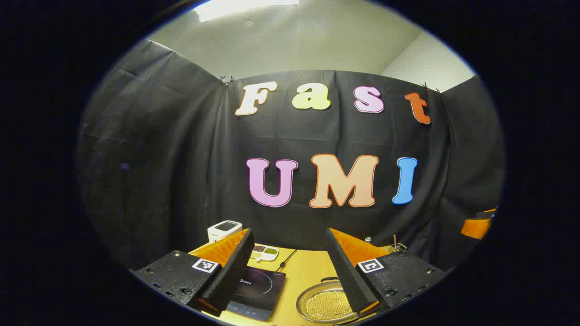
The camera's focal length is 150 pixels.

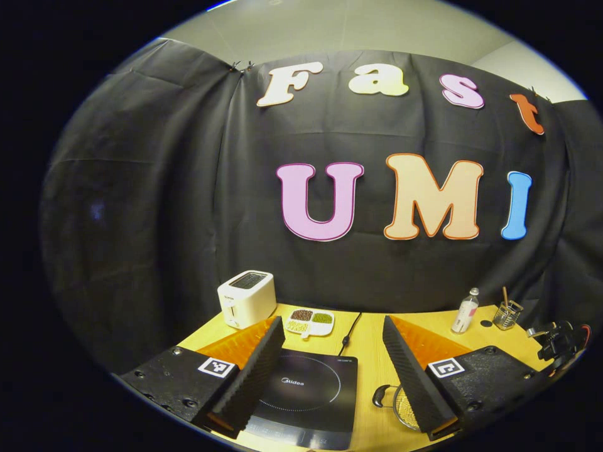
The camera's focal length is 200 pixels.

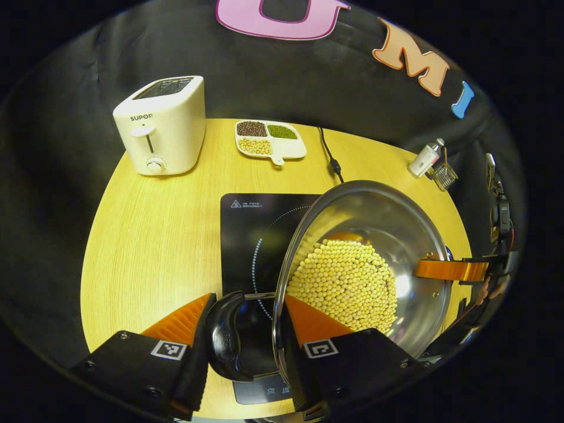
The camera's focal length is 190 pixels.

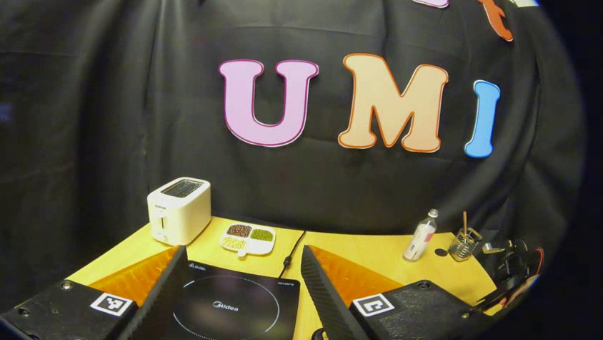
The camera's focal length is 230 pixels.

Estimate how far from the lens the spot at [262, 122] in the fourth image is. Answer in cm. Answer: Somewhere near 67.3 centimeters.
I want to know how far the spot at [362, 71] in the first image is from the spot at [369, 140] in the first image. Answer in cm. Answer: About 61.1 centimeters.
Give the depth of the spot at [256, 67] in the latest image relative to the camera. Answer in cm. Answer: The camera is 61.6 centimeters from the spot at [256, 67] in the latest image.
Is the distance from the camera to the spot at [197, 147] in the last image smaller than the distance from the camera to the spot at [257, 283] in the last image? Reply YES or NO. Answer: NO
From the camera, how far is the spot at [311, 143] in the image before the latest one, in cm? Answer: It's 44.7 centimeters away.
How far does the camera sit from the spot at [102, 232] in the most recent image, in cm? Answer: The camera is 53.3 centimeters from the spot at [102, 232] in the most recent image.
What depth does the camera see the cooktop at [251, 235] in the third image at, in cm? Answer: Roughly 21.4 centimeters.
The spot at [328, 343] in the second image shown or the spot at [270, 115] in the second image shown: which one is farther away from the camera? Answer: I'd go with the spot at [270, 115] in the second image shown.
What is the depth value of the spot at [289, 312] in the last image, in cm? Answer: About 36.3 centimeters.
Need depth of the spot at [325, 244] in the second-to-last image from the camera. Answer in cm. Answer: It's roughly 21.6 centimeters from the lens.
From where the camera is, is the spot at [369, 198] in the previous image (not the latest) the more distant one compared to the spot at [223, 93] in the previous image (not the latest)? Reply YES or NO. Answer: NO
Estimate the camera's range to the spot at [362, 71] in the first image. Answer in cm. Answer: 72.4 centimeters.
